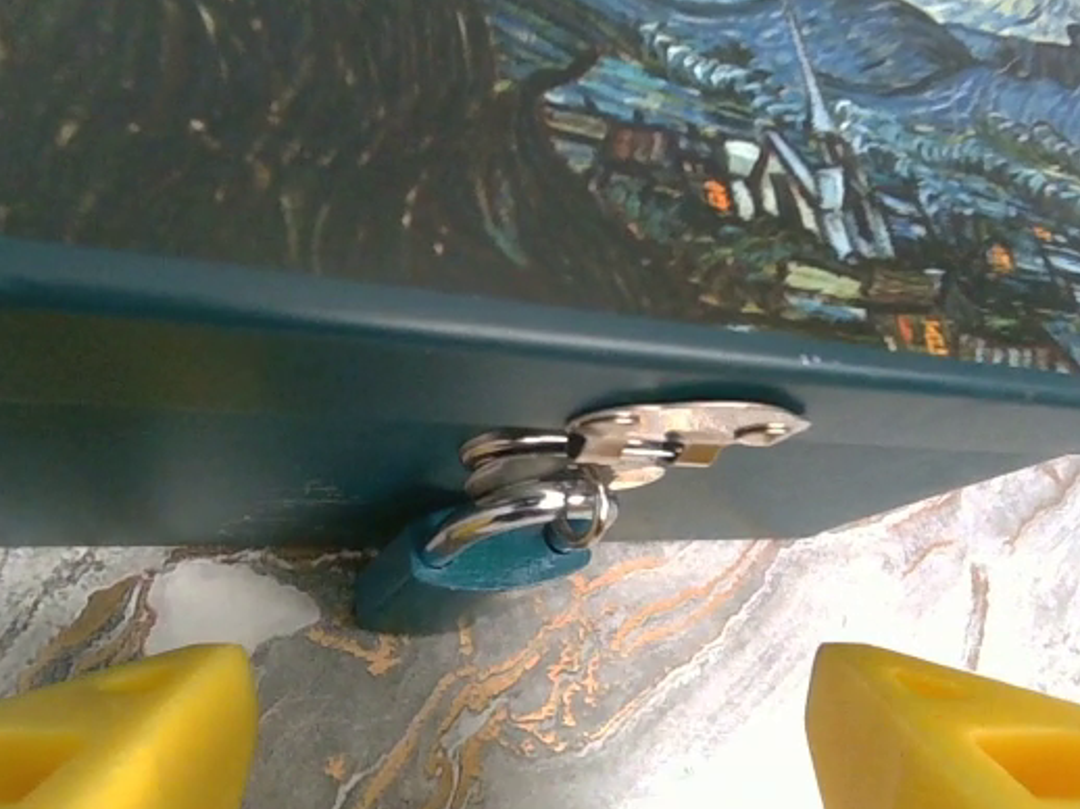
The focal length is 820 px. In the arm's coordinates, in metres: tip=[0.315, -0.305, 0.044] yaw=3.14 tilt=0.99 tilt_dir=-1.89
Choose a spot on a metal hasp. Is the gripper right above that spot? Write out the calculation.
Metal hasp: pixel (686, 434)
Going straight down, the gripper lands at: (447, 710)
Offset right in the picture ~ -0.002 m
Offset up in the picture ~ 0.017 m
Picture right, in the arm's axes = (cos(yaw), sin(yaw)) = (cos(3.14), sin(3.14)) = (-1.000, 0.002)
Picture up, in the arm's axes = (-sin(yaw), cos(yaw)) = (-0.002, -1.000)
Move = offset right * picture right + offset up * picture up = -0.002 * (-1.000, 0.002) + 0.017 * (-0.002, -1.000) = (0.002, -0.017) m
New position = tip + move = (0.315, -0.305) + (0.002, -0.017) = (0.317, -0.322) m
Length of the move = sqrt(0.002**2 + (-0.017)**2) = 0.017 m
Lined up (within 0.02 m)? 0.017 < 0.02, so yes
